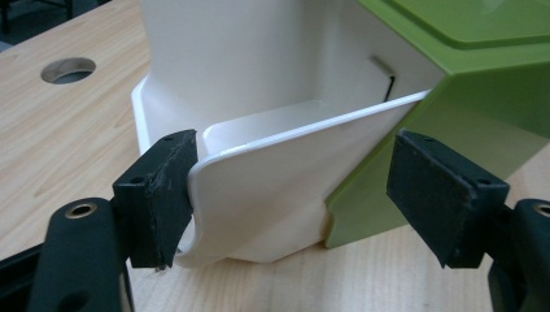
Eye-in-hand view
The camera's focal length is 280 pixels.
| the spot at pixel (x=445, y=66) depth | 4.5 inches. |
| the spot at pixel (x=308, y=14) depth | 9.1 inches. |
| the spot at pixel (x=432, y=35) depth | 5.2 inches. |
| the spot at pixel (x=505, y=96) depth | 5.2 inches. |
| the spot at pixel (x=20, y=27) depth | 59.4 inches. |
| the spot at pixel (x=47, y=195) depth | 7.7 inches. |
